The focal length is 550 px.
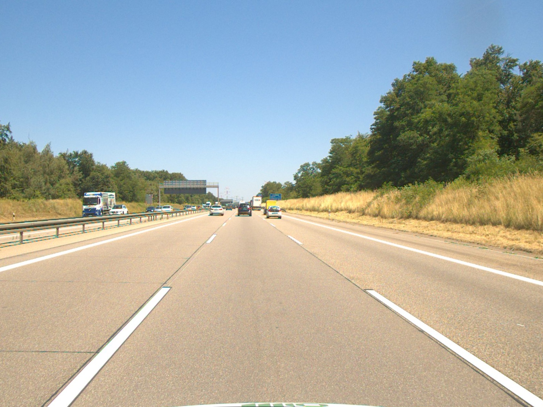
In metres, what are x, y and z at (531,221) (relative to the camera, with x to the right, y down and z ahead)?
(10.88, 0.72, 23.25)

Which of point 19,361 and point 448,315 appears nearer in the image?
point 19,361

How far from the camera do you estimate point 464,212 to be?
103 ft

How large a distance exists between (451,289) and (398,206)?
35076 millimetres

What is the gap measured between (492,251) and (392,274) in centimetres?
869

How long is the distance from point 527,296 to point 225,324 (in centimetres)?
573

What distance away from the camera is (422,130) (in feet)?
236

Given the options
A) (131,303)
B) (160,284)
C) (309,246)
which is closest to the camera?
(131,303)

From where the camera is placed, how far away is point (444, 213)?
3382 cm

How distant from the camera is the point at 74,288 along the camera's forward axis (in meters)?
9.58

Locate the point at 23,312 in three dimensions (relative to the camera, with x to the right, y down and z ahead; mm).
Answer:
(-3440, 1437, 7512)

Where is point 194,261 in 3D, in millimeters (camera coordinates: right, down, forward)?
(-2081, 1481, 14705)

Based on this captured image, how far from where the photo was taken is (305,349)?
19.2 ft

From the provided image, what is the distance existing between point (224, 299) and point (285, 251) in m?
9.44

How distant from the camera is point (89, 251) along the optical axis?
1719 cm

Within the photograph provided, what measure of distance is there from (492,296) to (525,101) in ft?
98.5

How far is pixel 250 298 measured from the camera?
29.3ft

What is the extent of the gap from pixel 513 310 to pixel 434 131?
216 ft

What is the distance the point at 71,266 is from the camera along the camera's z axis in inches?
510

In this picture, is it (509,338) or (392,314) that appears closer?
(509,338)

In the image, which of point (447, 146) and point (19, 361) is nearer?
point (19, 361)

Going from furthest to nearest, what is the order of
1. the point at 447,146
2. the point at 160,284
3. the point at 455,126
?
the point at 447,146 → the point at 455,126 → the point at 160,284

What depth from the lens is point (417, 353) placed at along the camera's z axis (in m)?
5.71
